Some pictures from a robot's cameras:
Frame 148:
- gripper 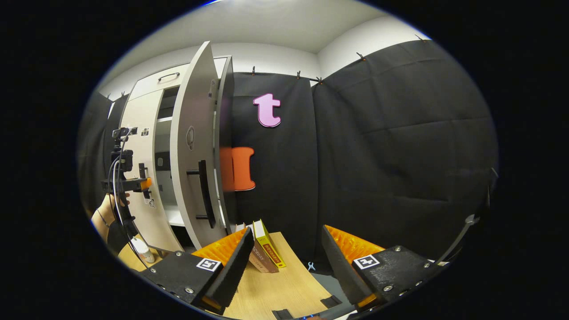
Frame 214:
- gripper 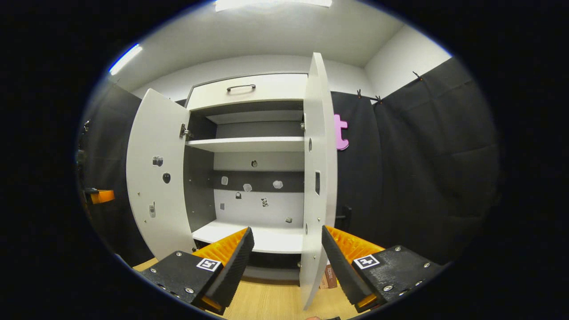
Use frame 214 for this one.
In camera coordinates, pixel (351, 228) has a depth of 0.87 m.
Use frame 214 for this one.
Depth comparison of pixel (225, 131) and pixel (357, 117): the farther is pixel (357, 117).
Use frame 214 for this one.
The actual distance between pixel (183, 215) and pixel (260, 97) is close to 0.60 m.
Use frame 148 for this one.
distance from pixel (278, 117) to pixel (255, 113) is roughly 0.17 m
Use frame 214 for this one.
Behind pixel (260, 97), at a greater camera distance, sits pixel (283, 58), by 1.14 m.
